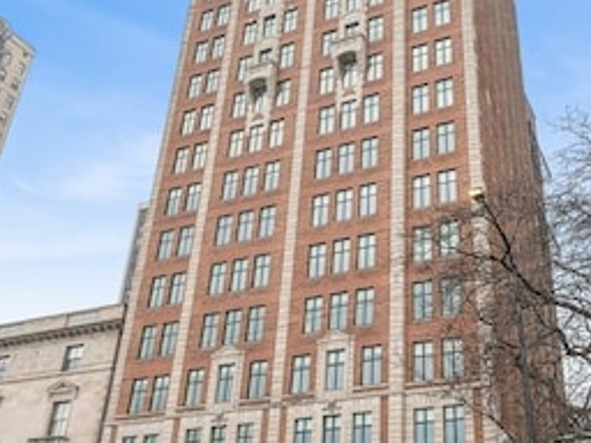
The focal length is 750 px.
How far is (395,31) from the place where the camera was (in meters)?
52.4

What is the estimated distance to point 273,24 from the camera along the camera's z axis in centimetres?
6009

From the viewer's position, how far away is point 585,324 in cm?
2237

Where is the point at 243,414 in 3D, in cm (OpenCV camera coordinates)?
(-277, 1096, 4399)

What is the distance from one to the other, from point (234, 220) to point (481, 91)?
18569mm

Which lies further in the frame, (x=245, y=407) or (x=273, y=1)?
(x=273, y=1)

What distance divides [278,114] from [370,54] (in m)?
7.91

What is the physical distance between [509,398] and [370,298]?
16.1 meters

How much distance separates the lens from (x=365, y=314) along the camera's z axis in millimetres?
42994

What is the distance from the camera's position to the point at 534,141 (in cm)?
6752

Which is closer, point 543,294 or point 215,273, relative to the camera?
point 543,294

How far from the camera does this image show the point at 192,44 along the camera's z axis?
208 ft

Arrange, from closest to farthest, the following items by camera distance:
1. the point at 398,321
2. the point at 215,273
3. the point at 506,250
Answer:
the point at 506,250
the point at 398,321
the point at 215,273

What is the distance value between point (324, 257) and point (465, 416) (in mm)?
13910

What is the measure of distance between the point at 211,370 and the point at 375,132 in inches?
713

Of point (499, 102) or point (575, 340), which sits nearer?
point (575, 340)

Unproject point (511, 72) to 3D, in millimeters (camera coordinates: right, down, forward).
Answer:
(17896, -12325, 60327)

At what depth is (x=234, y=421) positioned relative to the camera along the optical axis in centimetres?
4410

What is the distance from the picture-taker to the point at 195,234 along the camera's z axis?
173 feet

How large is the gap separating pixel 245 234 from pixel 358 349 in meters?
12.7

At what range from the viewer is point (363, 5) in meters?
55.8

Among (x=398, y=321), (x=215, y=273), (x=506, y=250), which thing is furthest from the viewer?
(x=215, y=273)

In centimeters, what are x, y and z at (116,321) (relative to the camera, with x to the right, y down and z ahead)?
(-1159, 661, 5214)
